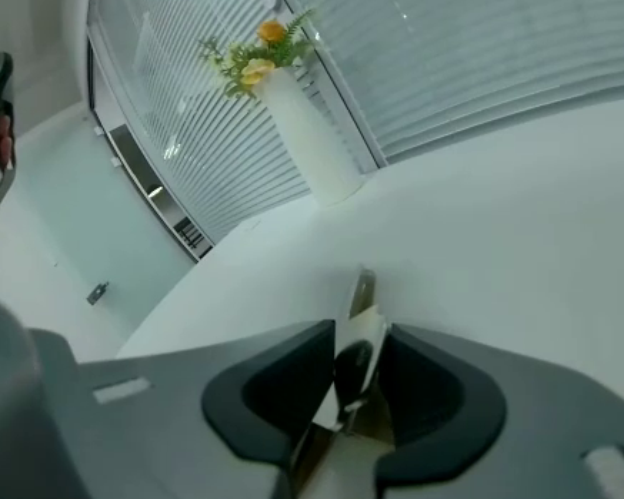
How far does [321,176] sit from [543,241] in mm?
318

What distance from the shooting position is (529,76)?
14.6 centimetres

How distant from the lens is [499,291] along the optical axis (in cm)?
10.0

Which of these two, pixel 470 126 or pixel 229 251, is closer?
pixel 470 126

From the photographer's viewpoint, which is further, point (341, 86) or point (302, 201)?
point (302, 201)

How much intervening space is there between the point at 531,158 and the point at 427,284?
18.6cm

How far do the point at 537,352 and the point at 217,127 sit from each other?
0.777 metres

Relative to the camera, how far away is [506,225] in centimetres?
12.3

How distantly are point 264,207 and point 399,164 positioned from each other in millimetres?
483

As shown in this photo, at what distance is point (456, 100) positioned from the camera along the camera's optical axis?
0.779 ft

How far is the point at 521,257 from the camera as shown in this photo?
10.1 cm

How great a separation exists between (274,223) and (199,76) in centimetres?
49.2

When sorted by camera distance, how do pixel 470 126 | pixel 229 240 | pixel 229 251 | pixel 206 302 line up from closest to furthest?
pixel 470 126, pixel 206 302, pixel 229 251, pixel 229 240

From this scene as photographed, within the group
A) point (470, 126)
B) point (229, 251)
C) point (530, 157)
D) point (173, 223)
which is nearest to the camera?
point (530, 157)

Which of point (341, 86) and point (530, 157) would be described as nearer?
point (530, 157)

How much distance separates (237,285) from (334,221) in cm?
19.2

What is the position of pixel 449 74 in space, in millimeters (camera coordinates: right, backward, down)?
(198, -217, -263)

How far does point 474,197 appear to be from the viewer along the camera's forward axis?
0.167 meters

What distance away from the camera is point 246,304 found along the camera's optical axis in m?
0.295

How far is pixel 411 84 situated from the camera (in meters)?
0.259

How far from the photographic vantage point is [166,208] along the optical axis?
202.1cm

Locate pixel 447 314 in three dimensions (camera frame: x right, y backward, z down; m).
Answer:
(0.082, -0.116, 0.043)

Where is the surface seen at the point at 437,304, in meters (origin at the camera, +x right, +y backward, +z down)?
(0.080, -0.126, 0.038)
